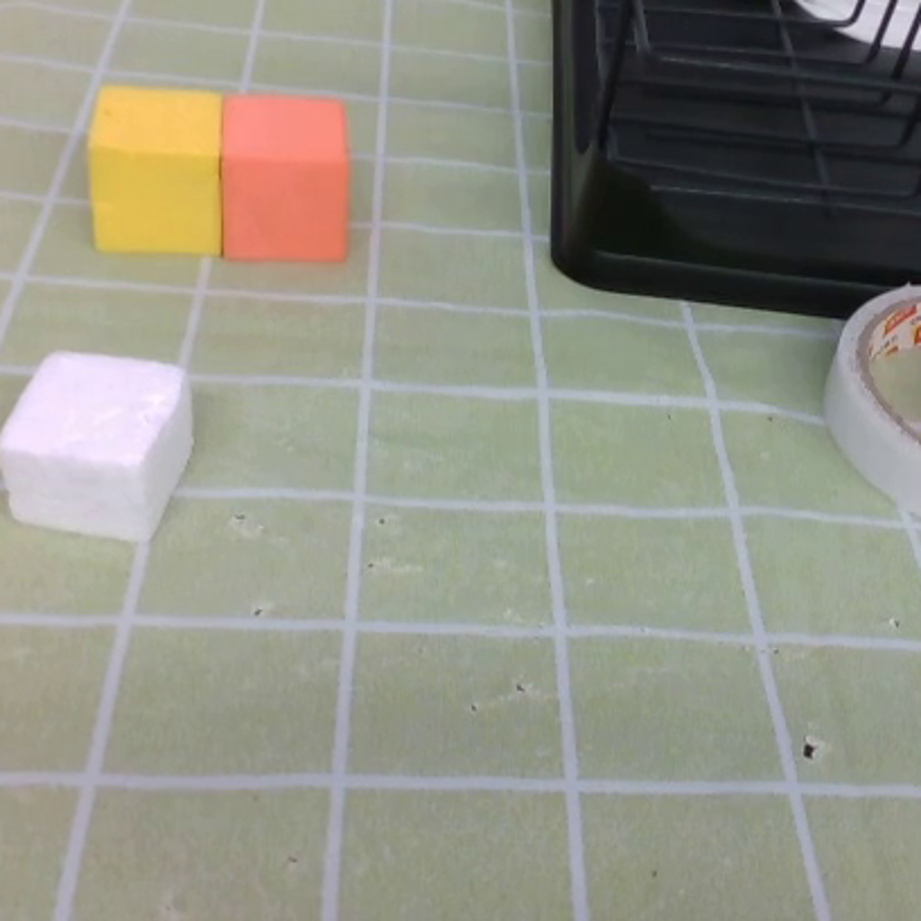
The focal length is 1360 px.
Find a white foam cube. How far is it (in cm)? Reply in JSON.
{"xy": [95, 445], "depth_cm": 32.2}
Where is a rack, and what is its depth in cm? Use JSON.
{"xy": [757, 159], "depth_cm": 47.4}
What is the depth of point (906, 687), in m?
0.33
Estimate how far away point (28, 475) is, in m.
0.32
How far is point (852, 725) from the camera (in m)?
0.32
